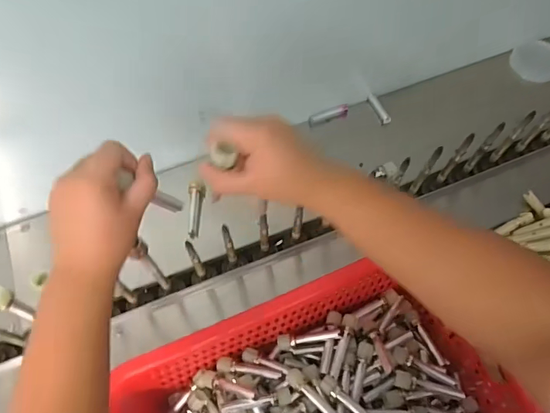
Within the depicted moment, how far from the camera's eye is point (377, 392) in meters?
0.656

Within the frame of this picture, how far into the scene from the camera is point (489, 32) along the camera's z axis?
86.7cm

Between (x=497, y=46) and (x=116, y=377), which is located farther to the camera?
(x=497, y=46)

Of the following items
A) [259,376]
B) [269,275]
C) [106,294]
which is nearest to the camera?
[106,294]

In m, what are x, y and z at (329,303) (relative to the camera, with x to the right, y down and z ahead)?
(0.082, 0.145, 0.685)

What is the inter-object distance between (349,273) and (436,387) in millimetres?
203

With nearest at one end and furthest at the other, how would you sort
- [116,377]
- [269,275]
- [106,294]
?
1. [106,294]
2. [116,377]
3. [269,275]

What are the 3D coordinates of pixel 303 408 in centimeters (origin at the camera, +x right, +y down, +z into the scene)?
(3.9, 27.8, 63.0)

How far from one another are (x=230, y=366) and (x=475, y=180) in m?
0.480

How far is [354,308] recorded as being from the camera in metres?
0.733

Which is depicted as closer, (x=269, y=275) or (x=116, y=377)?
(x=116, y=377)

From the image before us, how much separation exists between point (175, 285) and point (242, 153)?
35.6cm

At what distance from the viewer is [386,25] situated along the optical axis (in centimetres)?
106.7

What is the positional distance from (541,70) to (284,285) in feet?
1.980

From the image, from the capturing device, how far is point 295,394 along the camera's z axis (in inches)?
25.32

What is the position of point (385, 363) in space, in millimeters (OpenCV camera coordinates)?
(157, 222, 650)

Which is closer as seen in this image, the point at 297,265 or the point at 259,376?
the point at 259,376

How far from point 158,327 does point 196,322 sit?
0.194 ft

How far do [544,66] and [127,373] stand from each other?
2.822 feet

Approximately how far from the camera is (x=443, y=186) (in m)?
0.745

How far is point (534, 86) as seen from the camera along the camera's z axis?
0.836m

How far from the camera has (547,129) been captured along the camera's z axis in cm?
71.3

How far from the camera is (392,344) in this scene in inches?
27.00
